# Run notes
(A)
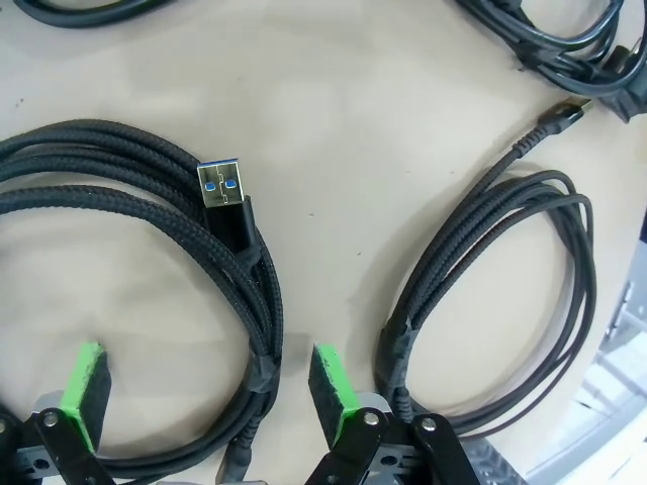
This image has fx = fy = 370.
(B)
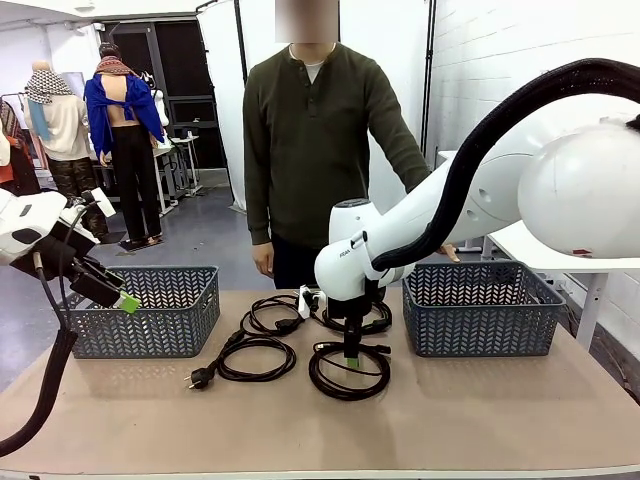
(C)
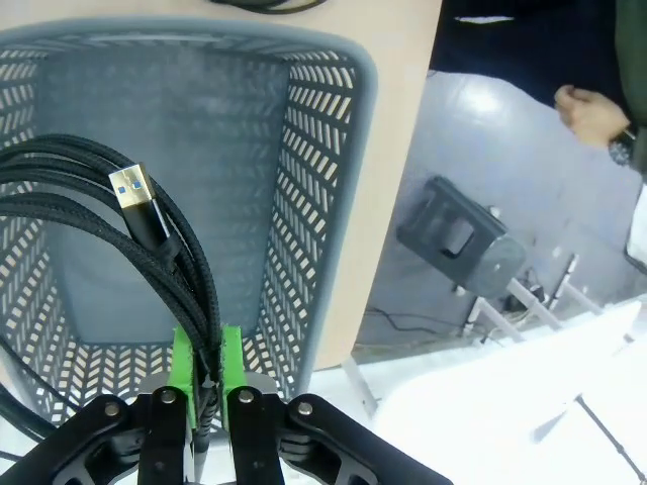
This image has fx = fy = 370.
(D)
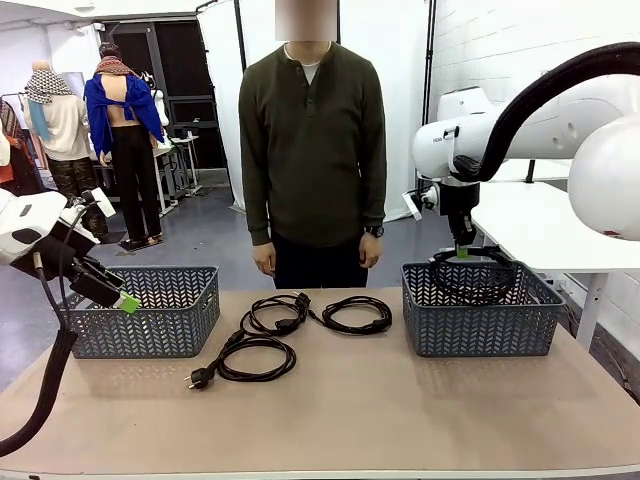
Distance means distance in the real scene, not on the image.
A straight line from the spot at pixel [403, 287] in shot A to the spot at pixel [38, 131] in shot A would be 148 mm long.
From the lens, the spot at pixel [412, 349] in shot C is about 1959 mm away.
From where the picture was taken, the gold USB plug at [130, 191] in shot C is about 100 mm away.
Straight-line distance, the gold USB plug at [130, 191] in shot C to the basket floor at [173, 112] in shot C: 180 mm.
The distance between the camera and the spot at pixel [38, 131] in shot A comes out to 84 mm.
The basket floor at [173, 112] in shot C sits 249 mm from the camera.
